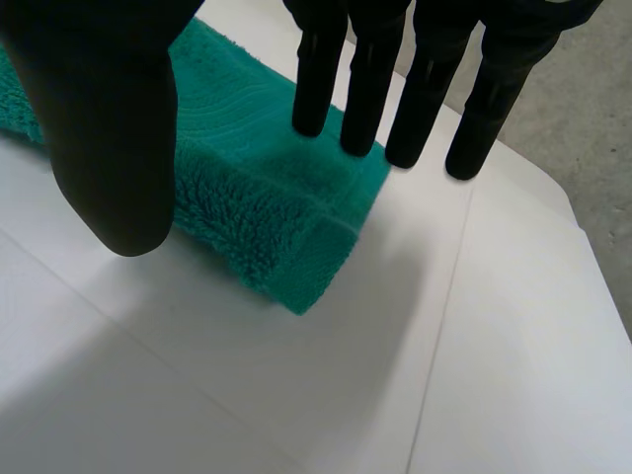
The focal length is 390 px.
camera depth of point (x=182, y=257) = 13 cm.
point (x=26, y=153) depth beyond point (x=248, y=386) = 2 cm.
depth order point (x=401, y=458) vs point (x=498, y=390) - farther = Point (x=498, y=390).
